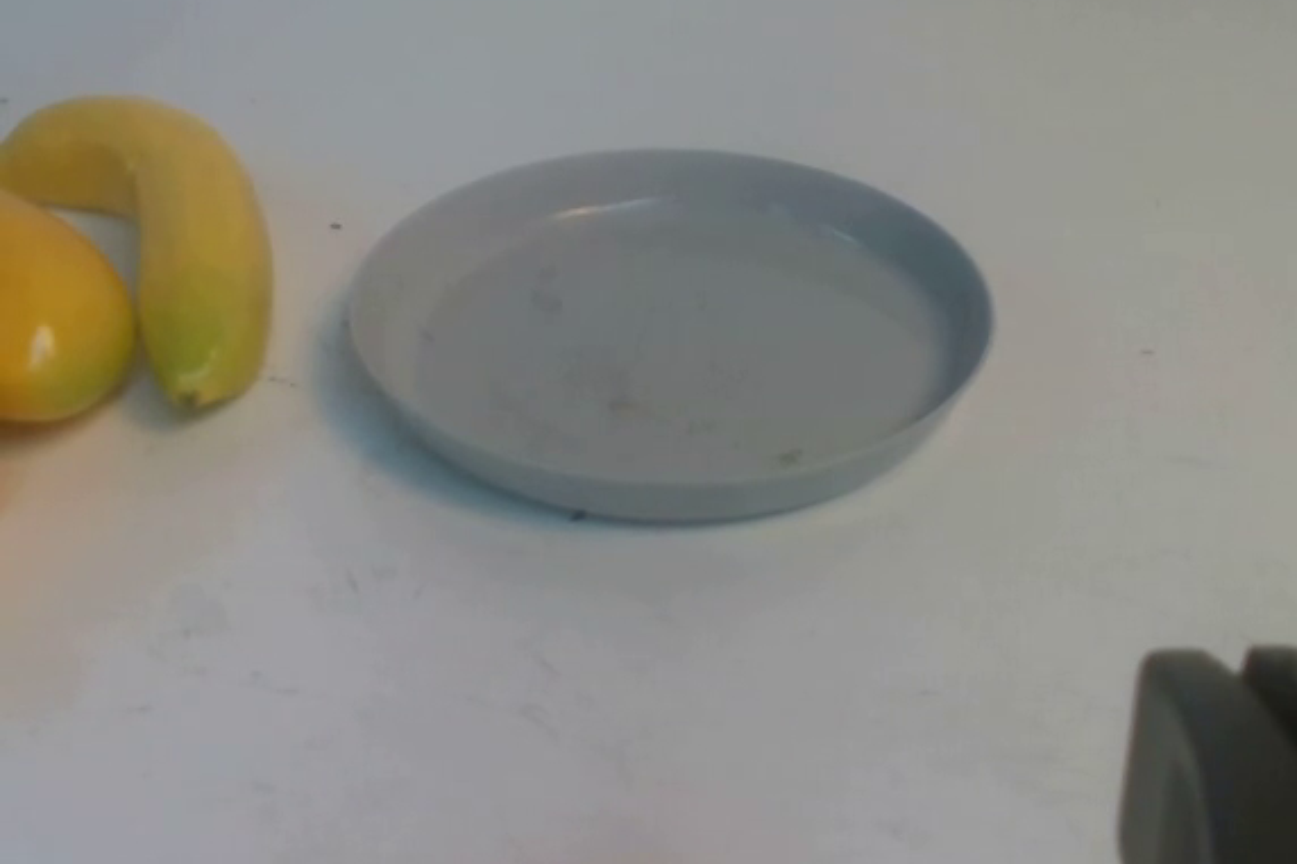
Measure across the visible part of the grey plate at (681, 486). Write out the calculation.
Physical size ≈ 18.8 cm
Opposite edges: (350, 336), (989, 336)
Size in the image = 989 - 350 = 639 px
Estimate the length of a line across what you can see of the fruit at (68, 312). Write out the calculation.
Physical size ≈ 5.5 cm
Opposite edges: (68, 225), (68, 418)
Size in the image = 418 - 225 = 193 px
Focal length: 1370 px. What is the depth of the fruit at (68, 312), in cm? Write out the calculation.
Distance = focal length * physical size / size in the image = 1370 * 5.5 / 193 = 39.0 cm
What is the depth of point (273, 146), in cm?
53.0
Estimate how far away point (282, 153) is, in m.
0.526
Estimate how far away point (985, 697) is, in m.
0.319
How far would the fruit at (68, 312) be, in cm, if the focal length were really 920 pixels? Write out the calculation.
Distance = focal length * physical size / size in the image = 920 * 5.5 / 193 = 26.2 cm
